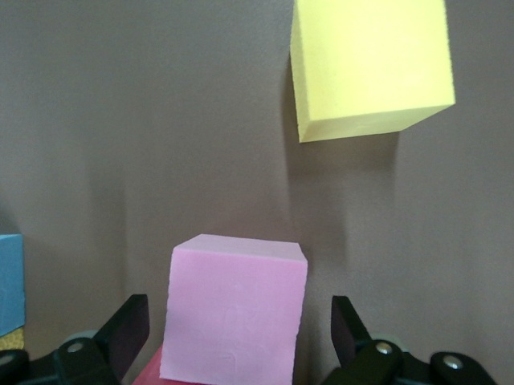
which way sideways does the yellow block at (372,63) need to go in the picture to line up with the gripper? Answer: left
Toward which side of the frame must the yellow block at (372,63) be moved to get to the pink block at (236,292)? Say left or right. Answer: left
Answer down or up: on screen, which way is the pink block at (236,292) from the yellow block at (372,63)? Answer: down
